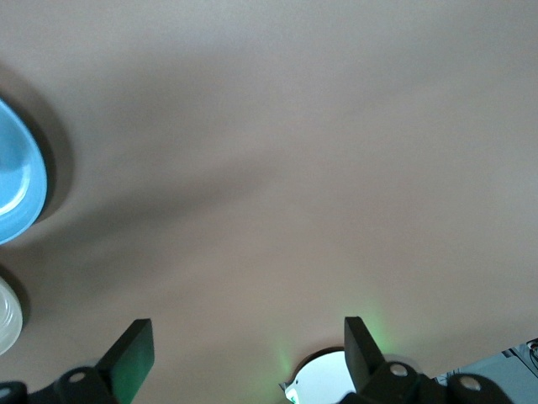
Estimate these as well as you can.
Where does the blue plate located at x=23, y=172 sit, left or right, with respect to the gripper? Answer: Left.
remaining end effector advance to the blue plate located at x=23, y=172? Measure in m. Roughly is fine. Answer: Around 0.17 metres.
